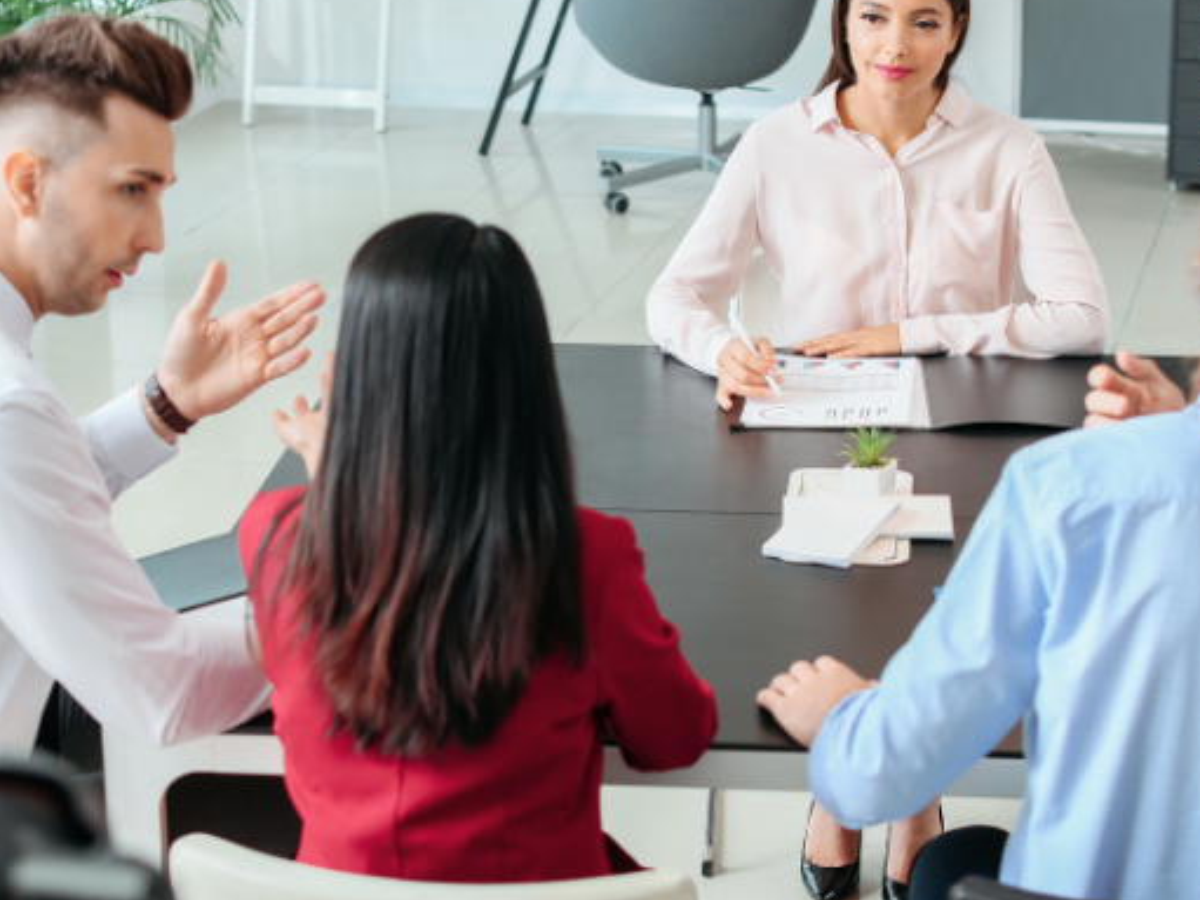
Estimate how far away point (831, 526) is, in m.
2.117
